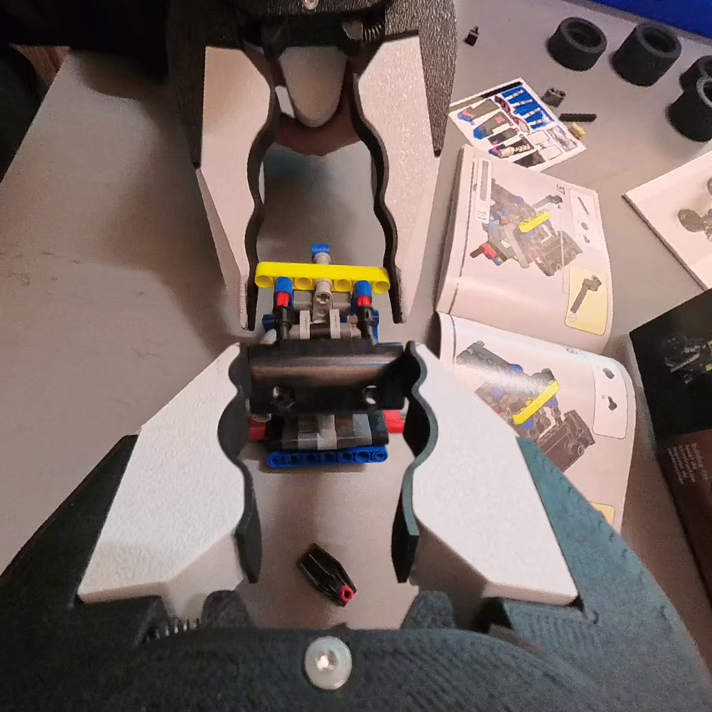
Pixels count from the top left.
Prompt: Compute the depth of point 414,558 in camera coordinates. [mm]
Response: 71mm.

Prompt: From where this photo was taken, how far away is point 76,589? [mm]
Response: 56mm.

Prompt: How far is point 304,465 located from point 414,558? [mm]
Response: 115mm.

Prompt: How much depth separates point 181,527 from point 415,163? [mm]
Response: 95mm.

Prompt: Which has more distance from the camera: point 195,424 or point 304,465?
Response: Point 304,465.

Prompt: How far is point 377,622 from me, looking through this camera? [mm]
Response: 175mm.

